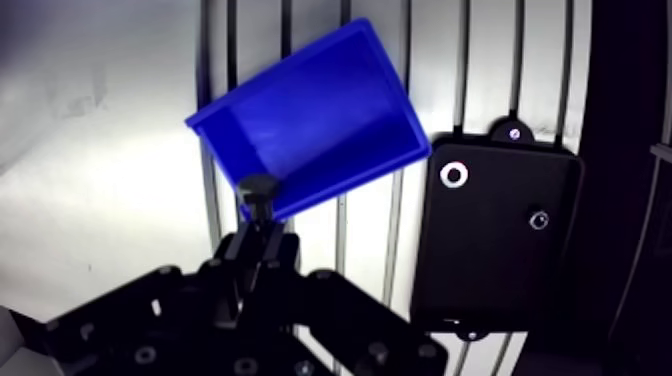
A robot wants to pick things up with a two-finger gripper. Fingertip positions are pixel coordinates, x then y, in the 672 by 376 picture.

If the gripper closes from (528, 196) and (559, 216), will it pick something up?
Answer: No

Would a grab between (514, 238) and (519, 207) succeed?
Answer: No

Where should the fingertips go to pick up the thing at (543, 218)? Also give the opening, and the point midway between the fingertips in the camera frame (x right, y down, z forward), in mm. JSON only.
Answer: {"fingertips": [[521, 229], [550, 202]], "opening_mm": 39, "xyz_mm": [193, 17, 327]}

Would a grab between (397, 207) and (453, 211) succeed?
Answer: Yes

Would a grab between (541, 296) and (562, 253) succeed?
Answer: No

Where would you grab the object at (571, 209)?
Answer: [[548, 243], [571, 242]]

